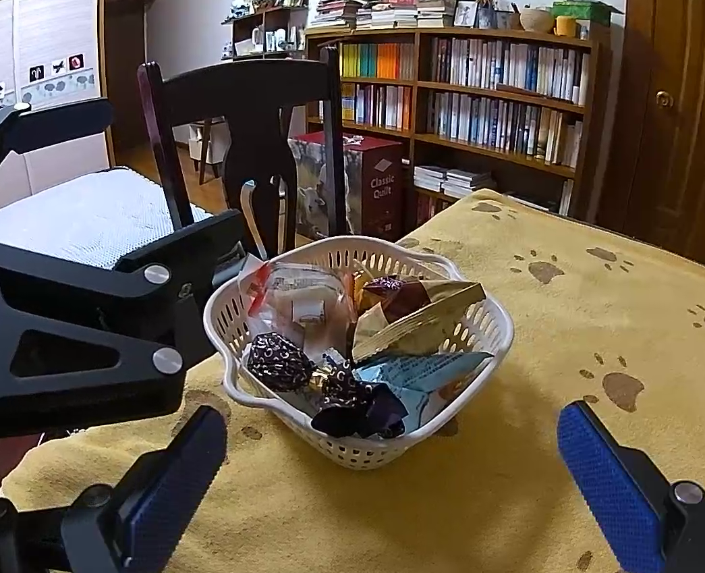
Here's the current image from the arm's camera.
Point (50,221) and point (347,505): which is further from the camera?
A) point (50,221)
B) point (347,505)
A
Kindly provide the distance between point (366,69) and point (318,206).
A) 2.6 ft
B) 1.7 ft
A
Taking depth into account, what's the distance between point (572,519) and point (277,450)?
A) 0.3 ft
B) 0.6 ft
C) 0.4 ft
D) 1.0 ft
B
